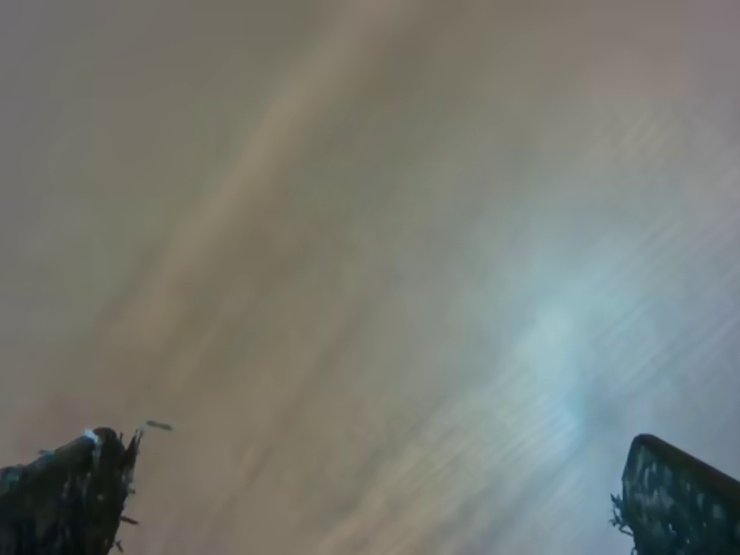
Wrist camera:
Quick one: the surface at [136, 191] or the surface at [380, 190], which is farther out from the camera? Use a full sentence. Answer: Between the surface at [380, 190] and the surface at [136, 191], the object deeper in the scene is the surface at [136, 191].
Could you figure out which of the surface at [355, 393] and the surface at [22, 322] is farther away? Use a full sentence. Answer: In terms of distance to the camera, between the surface at [355, 393] and the surface at [22, 322] the larger belongs to the surface at [22, 322].
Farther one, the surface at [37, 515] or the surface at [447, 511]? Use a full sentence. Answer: Of the surface at [37, 515] and the surface at [447, 511], the one farther from the camera is the surface at [447, 511].
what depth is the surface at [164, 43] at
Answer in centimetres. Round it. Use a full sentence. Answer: The range from the camera to the surface at [164, 43] is 47 cm.
